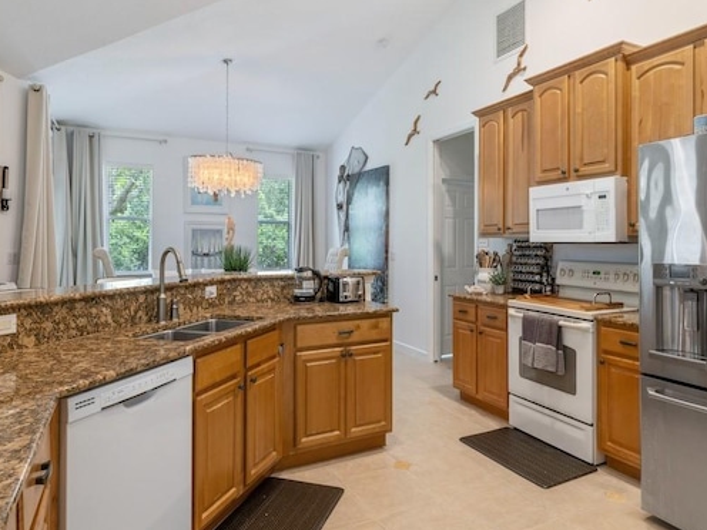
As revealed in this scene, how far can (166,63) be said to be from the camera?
16.1ft

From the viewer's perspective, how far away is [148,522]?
1.78 metres

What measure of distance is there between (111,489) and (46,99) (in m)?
3.94

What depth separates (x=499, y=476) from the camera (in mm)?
2826

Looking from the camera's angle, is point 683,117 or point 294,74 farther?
point 294,74

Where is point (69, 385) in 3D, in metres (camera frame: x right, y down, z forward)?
(-0.84, 0.35, 1.49)

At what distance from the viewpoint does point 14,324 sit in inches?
76.7

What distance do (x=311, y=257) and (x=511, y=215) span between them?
4.43 m

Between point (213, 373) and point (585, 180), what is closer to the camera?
point (213, 373)

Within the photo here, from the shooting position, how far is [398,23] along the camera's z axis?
16.1 ft

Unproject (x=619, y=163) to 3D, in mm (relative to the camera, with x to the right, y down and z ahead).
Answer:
(1656, -636, 2910)

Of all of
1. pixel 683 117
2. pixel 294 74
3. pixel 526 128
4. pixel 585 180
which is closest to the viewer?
pixel 683 117

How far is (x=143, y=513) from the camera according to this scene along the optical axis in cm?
176

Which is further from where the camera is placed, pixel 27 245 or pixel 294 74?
pixel 294 74

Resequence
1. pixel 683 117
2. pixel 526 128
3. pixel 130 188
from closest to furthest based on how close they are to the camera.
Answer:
1. pixel 683 117
2. pixel 526 128
3. pixel 130 188

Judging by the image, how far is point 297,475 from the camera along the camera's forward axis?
2.88m

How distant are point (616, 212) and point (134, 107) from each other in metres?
5.48

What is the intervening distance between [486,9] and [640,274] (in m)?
3.23

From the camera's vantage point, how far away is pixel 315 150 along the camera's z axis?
7981 mm

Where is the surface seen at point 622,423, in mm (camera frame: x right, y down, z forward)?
(1524, 896, 2719)

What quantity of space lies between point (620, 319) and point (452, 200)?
2.79m

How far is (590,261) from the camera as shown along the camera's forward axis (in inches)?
137

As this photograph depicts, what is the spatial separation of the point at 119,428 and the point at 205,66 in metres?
4.46
